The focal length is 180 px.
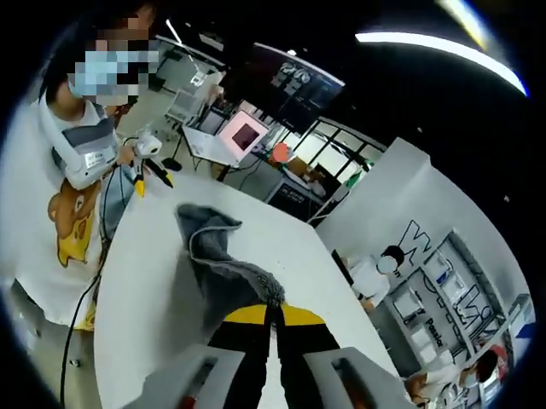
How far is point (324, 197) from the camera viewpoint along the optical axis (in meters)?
3.306

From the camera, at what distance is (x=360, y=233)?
2.824m

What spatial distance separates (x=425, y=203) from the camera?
2.100m

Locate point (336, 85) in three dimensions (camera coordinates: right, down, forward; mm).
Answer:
(281, -602, 614)

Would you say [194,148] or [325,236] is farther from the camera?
[325,236]

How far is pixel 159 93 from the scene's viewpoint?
13.176 ft

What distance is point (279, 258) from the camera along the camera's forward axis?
0.751 meters

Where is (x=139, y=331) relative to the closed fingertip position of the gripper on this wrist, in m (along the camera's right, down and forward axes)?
(-0.261, 0.154, 0.084)

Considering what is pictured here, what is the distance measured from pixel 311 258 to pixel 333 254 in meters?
0.389

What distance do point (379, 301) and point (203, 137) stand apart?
1931 millimetres

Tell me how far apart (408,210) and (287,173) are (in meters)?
2.049

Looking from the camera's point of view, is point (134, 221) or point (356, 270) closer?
point (134, 221)

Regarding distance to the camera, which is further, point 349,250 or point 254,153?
point 349,250

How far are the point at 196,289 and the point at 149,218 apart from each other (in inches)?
9.71

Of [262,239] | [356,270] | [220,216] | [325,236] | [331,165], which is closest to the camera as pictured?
[220,216]

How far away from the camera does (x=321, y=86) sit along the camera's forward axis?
0.639 m

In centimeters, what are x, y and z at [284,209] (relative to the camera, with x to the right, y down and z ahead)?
(16.2, -14.9, 289.9)

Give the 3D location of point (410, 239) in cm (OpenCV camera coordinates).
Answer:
(203.8, 32.0, 211.6)

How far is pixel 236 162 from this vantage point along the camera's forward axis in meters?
0.861

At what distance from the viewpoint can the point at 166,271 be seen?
0.361m

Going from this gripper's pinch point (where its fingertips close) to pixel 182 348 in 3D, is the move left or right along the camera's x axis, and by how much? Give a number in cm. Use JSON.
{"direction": "left", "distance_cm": 19.1}

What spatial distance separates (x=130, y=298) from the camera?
0.803ft

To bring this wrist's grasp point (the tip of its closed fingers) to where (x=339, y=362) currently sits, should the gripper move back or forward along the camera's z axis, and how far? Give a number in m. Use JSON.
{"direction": "back", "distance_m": 0.080}

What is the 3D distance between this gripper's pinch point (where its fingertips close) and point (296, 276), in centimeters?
63.3

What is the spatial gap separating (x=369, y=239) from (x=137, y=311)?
304.5 cm

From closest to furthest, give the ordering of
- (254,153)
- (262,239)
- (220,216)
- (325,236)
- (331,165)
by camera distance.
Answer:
(220,216) → (262,239) → (254,153) → (325,236) → (331,165)

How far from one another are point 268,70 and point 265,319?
1.012 metres
